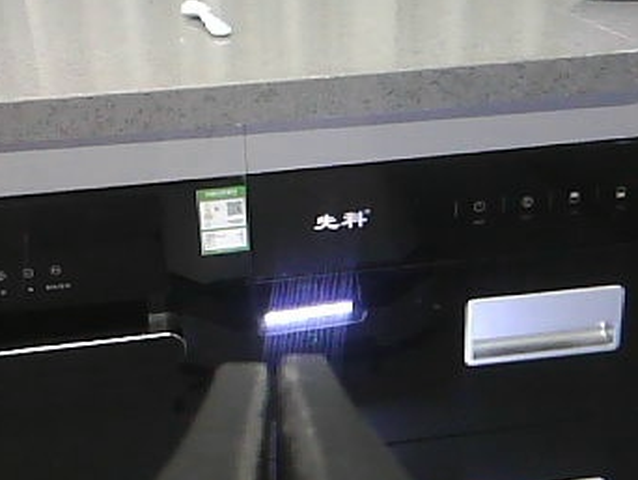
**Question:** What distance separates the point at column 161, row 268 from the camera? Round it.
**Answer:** Depth: 33in.

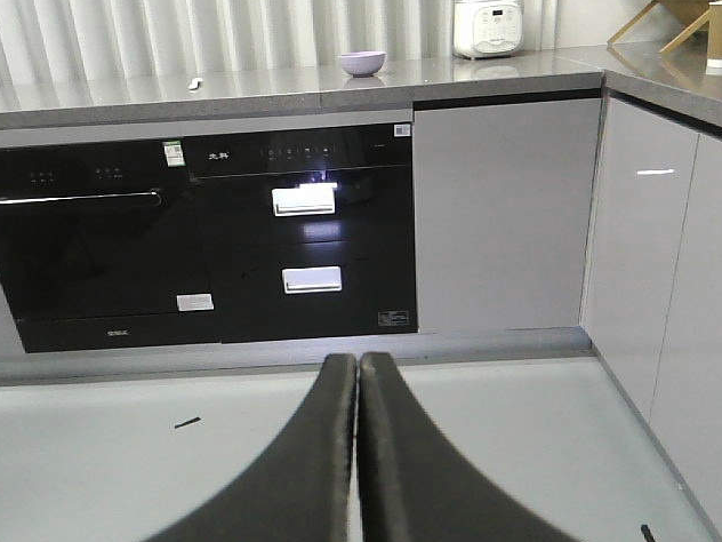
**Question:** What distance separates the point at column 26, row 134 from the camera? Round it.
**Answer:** Depth: 56in.

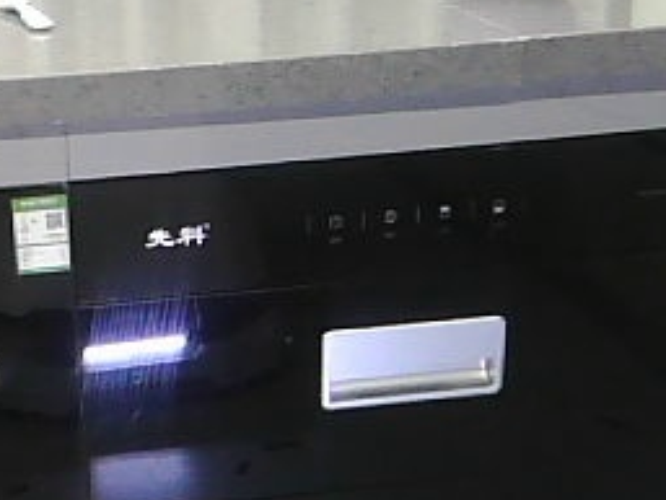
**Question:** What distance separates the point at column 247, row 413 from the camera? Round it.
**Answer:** Depth: 43in.

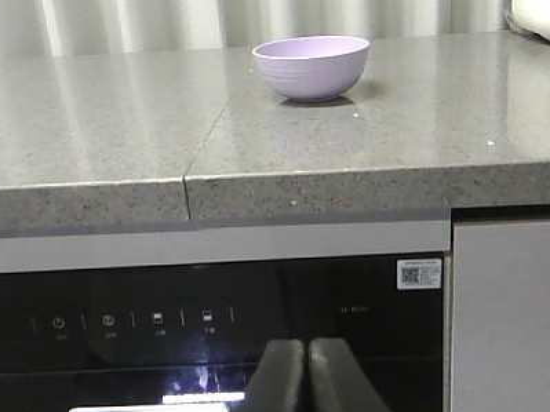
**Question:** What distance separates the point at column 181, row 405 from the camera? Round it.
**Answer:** Depth: 27in.

